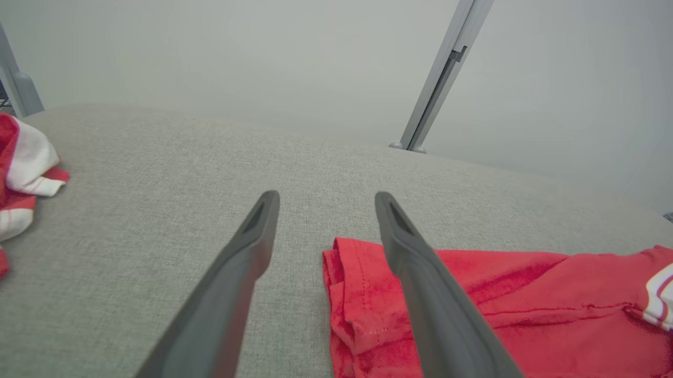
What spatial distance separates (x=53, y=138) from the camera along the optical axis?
25.5cm

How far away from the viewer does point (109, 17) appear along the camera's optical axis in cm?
52.8

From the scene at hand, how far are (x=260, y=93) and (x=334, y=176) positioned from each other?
1.452ft

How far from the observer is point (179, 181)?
234 mm

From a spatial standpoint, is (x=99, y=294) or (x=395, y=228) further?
(x=99, y=294)

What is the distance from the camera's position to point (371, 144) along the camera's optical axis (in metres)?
0.404

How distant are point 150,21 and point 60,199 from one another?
1.748 ft

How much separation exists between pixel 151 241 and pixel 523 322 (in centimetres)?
27.7

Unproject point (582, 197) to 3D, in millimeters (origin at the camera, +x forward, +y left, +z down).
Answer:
(406, -406, 27)

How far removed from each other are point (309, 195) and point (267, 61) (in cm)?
46.2

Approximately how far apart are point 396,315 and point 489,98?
26.18 inches

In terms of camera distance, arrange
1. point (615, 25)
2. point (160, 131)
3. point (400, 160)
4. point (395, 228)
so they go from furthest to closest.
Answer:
1. point (615, 25)
2. point (400, 160)
3. point (160, 131)
4. point (395, 228)

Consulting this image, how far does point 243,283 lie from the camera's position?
6.9cm

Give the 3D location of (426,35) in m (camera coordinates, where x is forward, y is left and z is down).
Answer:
(0.558, -0.200, -0.323)

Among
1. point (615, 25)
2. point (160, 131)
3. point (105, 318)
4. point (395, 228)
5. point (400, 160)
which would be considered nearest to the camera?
point (395, 228)

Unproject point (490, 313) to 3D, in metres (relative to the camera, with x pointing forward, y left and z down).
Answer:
(0.181, -0.112, 0.095)

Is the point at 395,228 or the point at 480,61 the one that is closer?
the point at 395,228

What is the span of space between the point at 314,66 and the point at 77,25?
1.766 ft

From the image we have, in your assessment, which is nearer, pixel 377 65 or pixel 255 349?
pixel 255 349

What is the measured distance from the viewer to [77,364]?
120 mm

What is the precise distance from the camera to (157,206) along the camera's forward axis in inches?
8.10

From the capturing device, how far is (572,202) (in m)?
0.378

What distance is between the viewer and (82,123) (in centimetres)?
29.0
